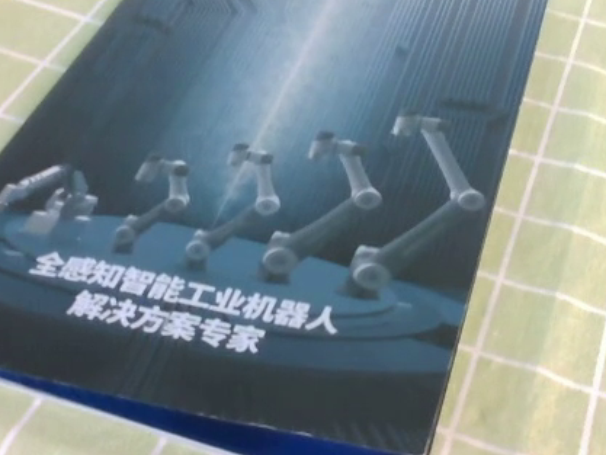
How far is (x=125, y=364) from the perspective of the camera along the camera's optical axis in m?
0.315

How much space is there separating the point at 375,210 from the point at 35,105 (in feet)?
0.573

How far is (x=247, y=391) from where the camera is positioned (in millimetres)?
308

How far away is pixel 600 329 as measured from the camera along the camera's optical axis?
14.07 inches

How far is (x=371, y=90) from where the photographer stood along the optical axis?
0.421 meters

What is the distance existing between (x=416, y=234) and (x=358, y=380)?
7.6 cm

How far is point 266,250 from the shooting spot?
351mm

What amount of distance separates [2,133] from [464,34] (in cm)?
23.1

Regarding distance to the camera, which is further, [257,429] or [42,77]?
[42,77]

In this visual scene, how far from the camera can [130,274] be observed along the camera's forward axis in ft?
1.118

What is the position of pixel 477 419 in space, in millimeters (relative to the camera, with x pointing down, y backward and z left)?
(73, -325, -66)

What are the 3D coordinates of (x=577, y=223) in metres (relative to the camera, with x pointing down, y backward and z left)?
(-0.002, -0.398, -0.126)

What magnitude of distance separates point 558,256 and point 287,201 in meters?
0.123

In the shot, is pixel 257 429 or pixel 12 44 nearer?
pixel 257 429

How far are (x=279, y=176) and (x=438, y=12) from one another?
0.150 meters

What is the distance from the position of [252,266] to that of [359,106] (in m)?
0.109

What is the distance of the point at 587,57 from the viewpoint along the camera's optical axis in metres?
0.482

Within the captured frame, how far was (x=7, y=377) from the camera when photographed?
0.319 metres

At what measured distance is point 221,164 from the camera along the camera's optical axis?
1.256 feet

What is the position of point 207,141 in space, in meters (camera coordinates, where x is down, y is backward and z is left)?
(-0.038, -0.392, 0.042)
